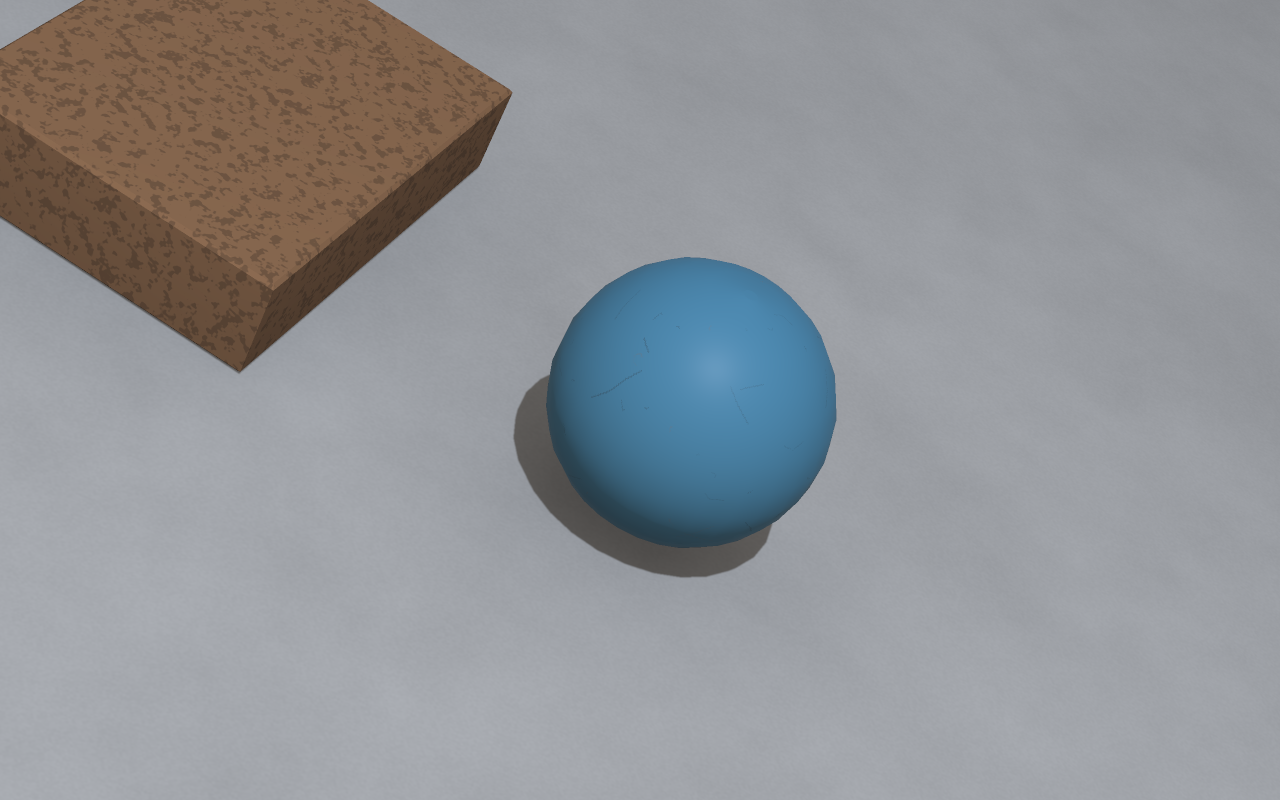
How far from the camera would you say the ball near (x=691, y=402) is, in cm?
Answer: about 49.3 centimeters
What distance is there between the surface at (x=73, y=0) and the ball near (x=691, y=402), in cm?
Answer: about 18.9 centimeters
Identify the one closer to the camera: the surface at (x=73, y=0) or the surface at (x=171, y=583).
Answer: the surface at (x=171, y=583)
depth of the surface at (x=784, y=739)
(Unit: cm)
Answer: about 50.4 centimeters
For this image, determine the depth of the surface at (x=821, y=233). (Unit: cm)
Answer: about 64.2 centimeters
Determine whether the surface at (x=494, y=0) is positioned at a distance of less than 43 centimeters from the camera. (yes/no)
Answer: no
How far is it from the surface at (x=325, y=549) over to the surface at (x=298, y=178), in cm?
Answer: about 8.4 centimeters
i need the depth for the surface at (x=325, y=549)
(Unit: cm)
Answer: about 49.3 centimeters
